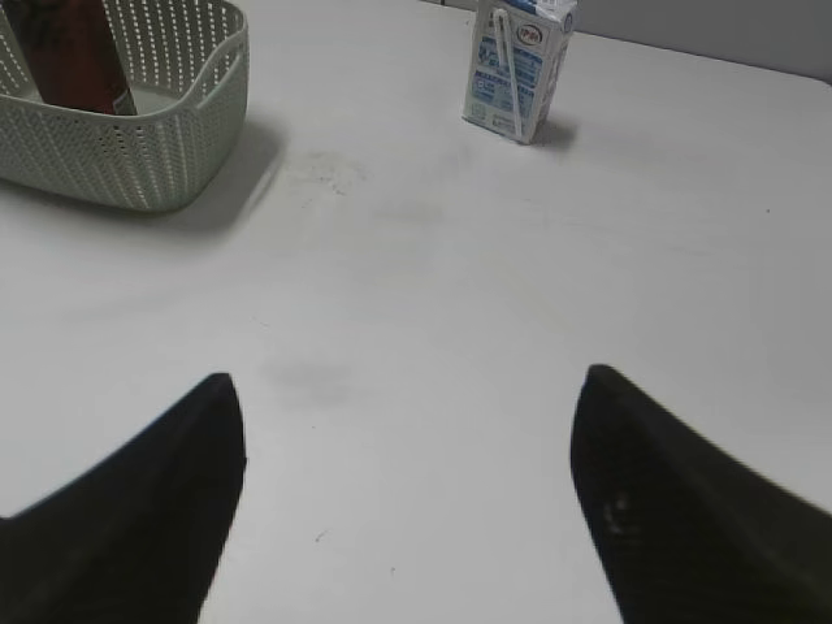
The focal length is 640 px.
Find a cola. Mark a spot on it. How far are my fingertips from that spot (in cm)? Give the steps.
Where the fingertips would meet: at (412, 422), depth ≈ 12.1 cm
Cola: at (72, 52), depth ≈ 38.1 cm
Ahead = object depth − fingertip depth = 38.1 − 12.1 = 26.0 cm
Right of the fingertips ≈ -20.4 cm
Down from the fingertips ≈ -16.5 cm
Straight-line distance = √(ahead² + right² + down²) = √(26.0² + (-20.4)² + (-16.5)²) = 36.9 cm
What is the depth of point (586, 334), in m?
0.40
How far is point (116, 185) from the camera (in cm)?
40.0
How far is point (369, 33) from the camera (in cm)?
61.7
